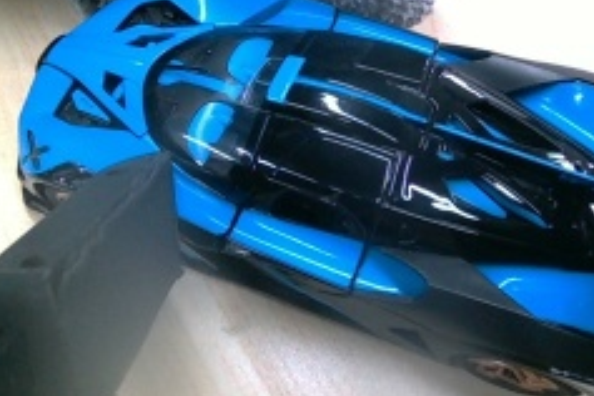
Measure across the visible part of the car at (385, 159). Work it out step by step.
Physical span ≈ 5.8 cm
Edges: (350, 323), (413, 31)
Apparent span = √((413 − 350)² + (323 − 31)²) = 299 px
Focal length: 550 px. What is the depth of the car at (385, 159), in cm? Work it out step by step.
Depth = focal length × physical span ÷ apparent span = 550 × 5.8 ÷ 299 = 10.7 cm
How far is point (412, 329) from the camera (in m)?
0.098
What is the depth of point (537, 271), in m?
0.094
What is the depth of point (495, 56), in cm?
10.6
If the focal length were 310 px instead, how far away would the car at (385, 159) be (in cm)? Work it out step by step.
Depth = focal length × physical span ÷ apparent span = 310 × 5.8 ÷ 299 = 6.0 cm
